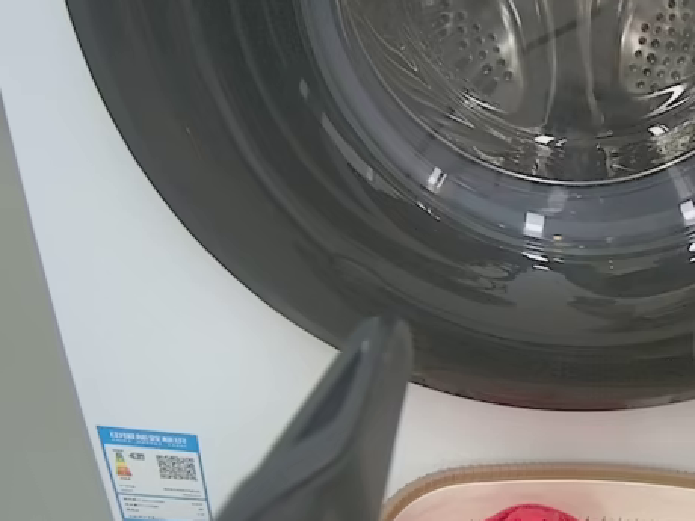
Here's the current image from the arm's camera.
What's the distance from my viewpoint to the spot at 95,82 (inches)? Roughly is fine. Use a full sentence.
The spot at 95,82 appears at a camera distance of 16 inches.
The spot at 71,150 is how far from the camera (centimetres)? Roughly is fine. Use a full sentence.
From the lens, the spot at 71,150 is about 47 centimetres away.
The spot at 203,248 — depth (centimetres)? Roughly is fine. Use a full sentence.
The z-distance from the camera to the spot at 203,248 is 45 centimetres.
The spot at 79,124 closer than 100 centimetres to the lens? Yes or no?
Yes
